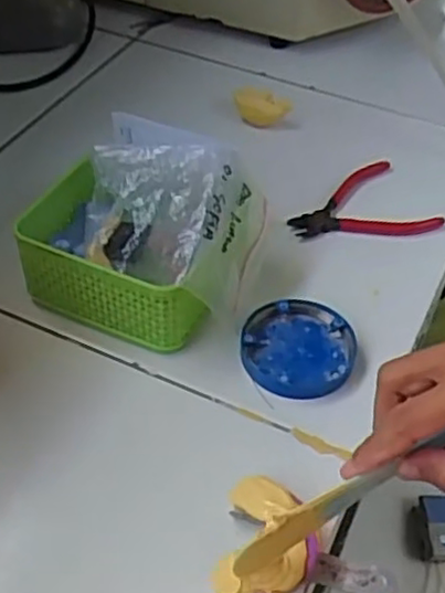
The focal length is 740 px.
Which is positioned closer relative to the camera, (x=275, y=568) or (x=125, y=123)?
(x=275, y=568)

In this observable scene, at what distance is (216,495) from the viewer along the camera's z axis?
0.431 metres

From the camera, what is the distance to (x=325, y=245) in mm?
606

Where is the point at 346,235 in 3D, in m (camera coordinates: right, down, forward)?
(0.100, -0.048, 0.606)

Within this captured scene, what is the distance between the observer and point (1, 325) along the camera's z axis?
1.721ft

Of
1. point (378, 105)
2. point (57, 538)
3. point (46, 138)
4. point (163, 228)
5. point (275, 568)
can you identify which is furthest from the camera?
point (378, 105)

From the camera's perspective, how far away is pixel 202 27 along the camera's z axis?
2.757 feet

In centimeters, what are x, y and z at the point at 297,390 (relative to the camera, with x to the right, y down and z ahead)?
(4.9, 6.2, 48.1)

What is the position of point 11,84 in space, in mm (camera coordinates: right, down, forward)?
(-205, -205, 737)

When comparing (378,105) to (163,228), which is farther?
(378,105)

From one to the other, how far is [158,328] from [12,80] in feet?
1.250

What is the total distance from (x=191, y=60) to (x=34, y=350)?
41.7 cm

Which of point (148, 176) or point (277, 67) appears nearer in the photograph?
point (148, 176)

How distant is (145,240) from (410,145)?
1.130 feet

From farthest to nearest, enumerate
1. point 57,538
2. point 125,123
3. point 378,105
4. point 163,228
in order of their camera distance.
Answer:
point 378,105, point 125,123, point 163,228, point 57,538

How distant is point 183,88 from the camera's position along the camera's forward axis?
769mm

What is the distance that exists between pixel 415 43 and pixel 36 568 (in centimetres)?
68.4

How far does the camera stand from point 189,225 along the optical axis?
1.595ft

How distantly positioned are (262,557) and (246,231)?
23.4 cm

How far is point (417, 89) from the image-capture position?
0.774 metres

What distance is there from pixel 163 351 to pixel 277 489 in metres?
0.137

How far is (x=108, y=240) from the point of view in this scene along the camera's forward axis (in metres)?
0.513

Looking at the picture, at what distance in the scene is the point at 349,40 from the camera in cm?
82.6
